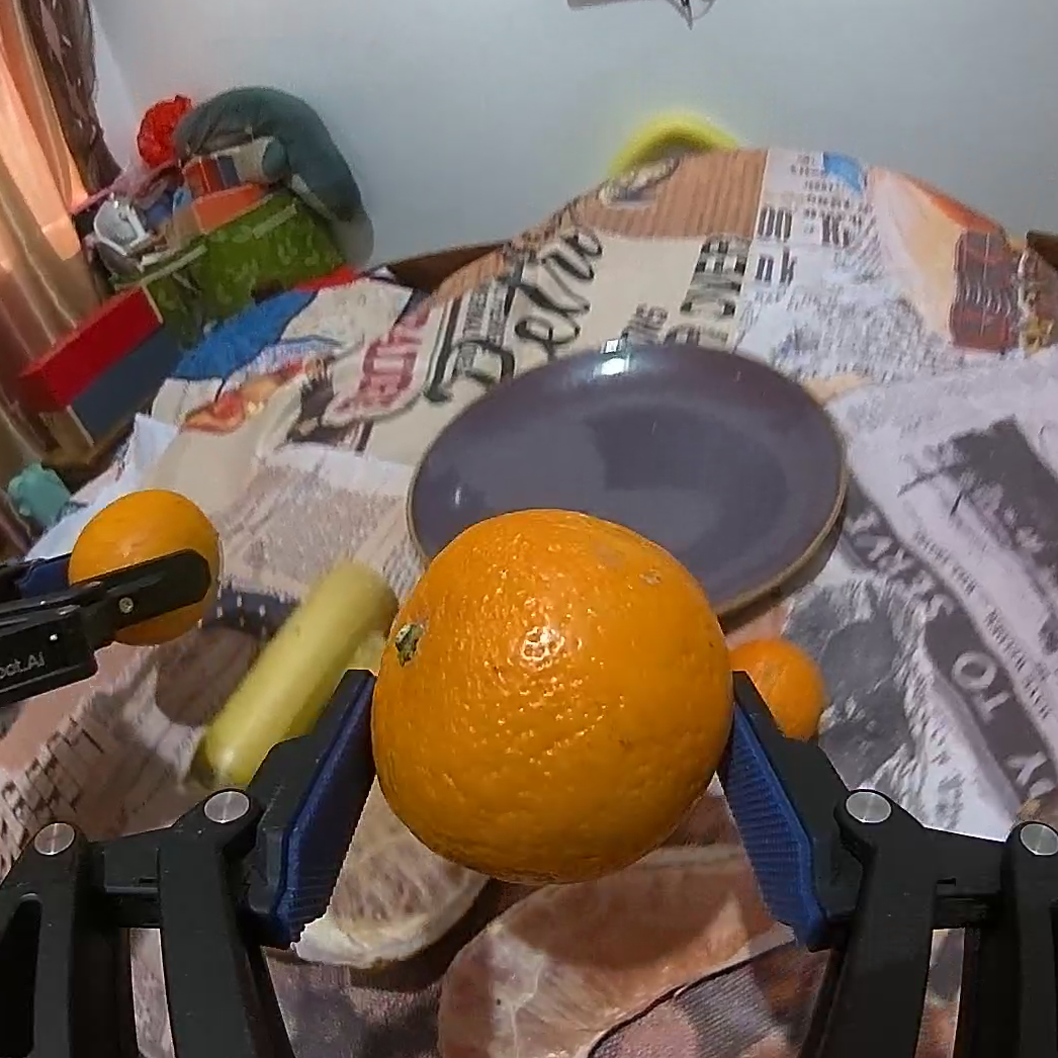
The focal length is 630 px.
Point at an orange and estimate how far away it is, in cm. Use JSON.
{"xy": [556, 684], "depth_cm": 8.1}
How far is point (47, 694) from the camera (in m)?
0.264
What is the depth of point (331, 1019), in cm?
12.9
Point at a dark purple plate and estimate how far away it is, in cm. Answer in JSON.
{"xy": [691, 447], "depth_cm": 28.8}
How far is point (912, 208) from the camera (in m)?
0.470
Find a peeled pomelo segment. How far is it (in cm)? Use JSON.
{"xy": [579, 958], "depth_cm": 12.4}
